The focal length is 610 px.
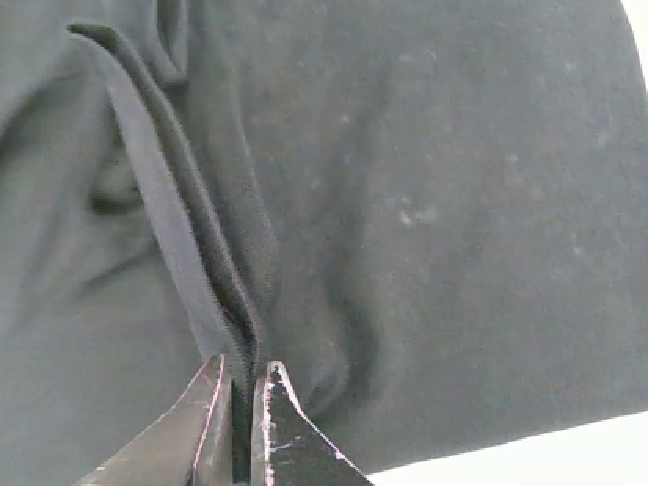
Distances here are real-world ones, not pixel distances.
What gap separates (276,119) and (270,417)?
0.136 meters

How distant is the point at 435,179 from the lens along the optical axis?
0.213 m

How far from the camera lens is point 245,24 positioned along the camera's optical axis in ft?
0.723

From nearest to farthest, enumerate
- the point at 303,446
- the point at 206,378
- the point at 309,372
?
the point at 303,446
the point at 206,378
the point at 309,372

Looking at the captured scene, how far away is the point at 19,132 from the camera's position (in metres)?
0.228

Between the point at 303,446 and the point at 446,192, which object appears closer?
the point at 303,446

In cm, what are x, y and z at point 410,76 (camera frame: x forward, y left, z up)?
(21.8, -3.0, 5.8)

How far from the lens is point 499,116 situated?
21.5 cm

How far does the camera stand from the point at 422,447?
203 millimetres

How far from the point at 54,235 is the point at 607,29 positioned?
21.0 cm

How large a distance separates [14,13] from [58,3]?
19 mm

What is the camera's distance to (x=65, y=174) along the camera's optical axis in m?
0.223

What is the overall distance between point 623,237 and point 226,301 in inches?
5.28

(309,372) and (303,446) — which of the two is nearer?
(303,446)

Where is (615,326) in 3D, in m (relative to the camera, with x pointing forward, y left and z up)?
(0.206, -0.096, -0.028)

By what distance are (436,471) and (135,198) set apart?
146 millimetres

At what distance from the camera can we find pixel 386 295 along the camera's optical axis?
20.8cm

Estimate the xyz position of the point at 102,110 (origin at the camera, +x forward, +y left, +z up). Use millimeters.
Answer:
(225, 83, 49)

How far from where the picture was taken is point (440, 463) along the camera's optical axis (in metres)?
0.215

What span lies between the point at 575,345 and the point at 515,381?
0.023 m

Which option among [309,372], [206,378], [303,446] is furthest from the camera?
[309,372]

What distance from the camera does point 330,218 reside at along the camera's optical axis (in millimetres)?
213

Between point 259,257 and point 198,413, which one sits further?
point 259,257
